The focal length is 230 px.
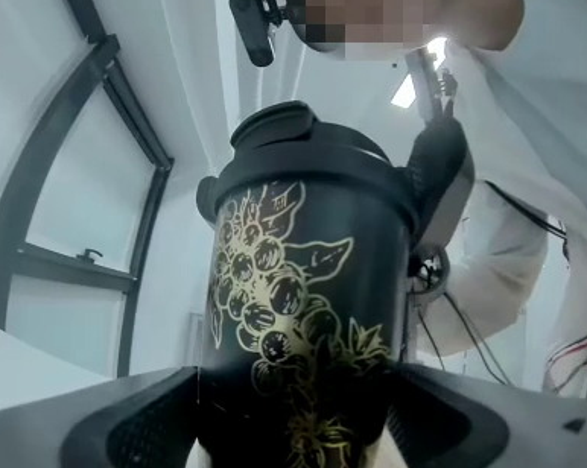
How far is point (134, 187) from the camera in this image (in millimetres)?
1225

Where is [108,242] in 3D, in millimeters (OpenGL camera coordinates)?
(-1002, -29, -1037)

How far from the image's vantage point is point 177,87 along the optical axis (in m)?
0.959

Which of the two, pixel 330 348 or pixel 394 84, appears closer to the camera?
pixel 330 348

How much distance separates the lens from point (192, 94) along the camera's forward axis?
1080 millimetres

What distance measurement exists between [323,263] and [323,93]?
2.916 m

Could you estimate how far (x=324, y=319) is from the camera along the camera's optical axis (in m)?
0.077

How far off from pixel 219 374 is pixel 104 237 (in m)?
1.326

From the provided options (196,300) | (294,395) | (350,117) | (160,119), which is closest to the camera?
(294,395)

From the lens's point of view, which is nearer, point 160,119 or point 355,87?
point 160,119

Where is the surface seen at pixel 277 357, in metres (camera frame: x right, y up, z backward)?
(-0.006, -0.045, -0.075)

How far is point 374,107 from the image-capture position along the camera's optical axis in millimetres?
2526

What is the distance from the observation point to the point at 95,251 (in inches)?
36.19

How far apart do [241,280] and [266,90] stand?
147.2cm

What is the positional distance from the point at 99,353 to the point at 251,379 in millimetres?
1487

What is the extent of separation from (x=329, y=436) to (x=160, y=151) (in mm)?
1693

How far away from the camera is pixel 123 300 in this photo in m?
1.212

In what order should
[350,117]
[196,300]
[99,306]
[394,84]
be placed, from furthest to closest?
1. [350,117]
2. [394,84]
3. [196,300]
4. [99,306]

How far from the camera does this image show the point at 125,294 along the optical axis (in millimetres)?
1227

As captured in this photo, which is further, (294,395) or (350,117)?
(350,117)

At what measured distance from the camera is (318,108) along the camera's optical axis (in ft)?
8.856

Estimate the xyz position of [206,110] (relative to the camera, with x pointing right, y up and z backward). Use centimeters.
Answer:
(-57.4, 83.4, -137.9)

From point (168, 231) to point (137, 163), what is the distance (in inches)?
19.32
